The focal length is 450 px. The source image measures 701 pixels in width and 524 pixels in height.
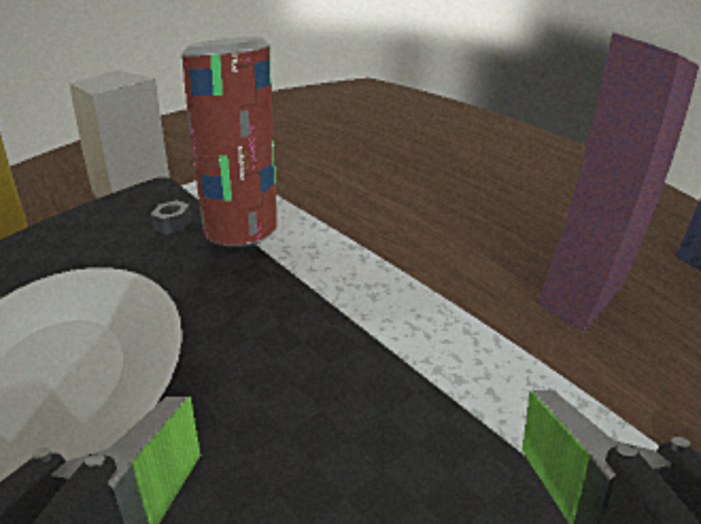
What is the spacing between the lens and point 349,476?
0.522 feet

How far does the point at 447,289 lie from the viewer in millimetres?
1823

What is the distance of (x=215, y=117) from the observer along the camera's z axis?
0.241 meters

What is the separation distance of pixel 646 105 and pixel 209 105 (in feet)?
4.717

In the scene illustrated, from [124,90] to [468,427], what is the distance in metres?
2.188

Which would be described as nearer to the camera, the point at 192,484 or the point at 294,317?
the point at 192,484

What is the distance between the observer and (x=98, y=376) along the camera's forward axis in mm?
190

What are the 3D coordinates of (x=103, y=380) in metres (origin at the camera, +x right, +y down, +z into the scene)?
(-0.120, 0.054, 0.188)

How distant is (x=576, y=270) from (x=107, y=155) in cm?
214.4

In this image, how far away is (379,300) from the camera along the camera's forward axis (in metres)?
0.254

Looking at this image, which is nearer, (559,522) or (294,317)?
(559,522)

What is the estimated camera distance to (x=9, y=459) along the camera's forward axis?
13.9cm

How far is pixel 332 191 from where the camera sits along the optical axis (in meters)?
2.575

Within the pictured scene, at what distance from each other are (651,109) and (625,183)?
0.277m

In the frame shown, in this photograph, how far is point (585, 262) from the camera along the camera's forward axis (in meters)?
1.532

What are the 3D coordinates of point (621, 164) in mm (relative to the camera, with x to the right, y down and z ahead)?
(906, -357, 1300)
